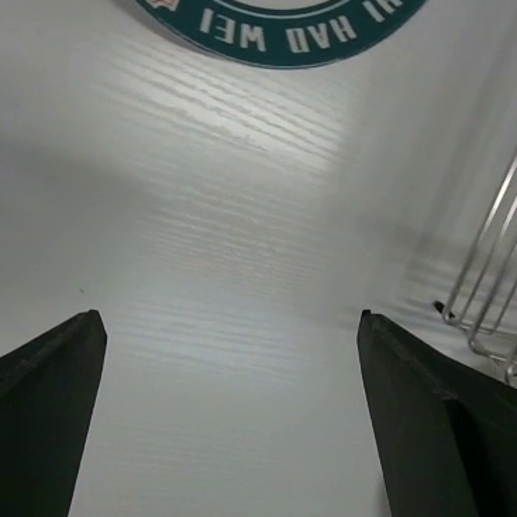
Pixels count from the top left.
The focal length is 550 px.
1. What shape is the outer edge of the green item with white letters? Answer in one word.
Round
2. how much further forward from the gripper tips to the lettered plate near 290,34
5.3 in
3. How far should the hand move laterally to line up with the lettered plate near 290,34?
0.9 in to the right
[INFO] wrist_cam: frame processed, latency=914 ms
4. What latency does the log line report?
The log line reports a latency of 914 ms.
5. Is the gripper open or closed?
The gripper is open.
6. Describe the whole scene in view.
The camera looks down at a pale surface with a faint wood-like grain and some reflected light. Part of a dark green item with white lettering is at the top, and a metal wire rack is at the right. Two dark gripper fingers reach in from the lower left and lower right.
